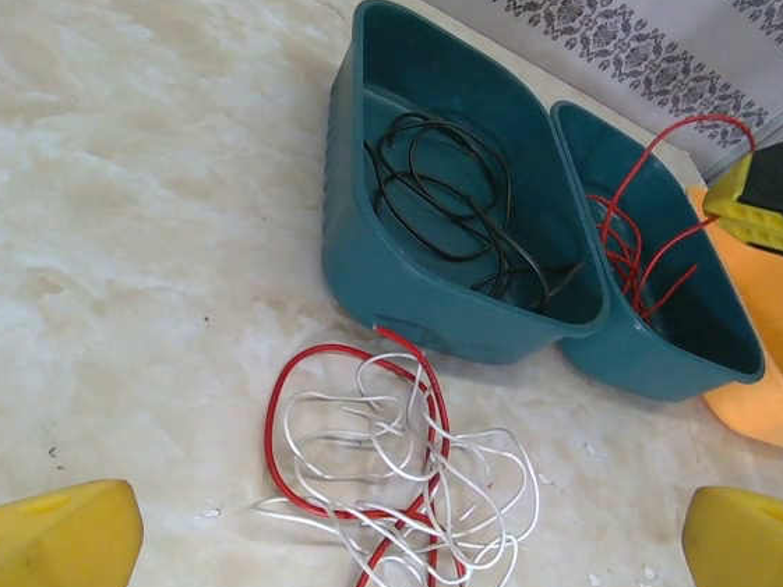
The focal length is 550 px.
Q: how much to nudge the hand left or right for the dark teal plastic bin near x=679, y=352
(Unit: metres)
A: right: 0.157 m
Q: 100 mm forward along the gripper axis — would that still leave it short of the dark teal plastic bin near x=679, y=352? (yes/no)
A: yes
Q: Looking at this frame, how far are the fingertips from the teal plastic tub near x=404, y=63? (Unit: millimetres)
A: 372 mm
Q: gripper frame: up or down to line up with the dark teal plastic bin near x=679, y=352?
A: down
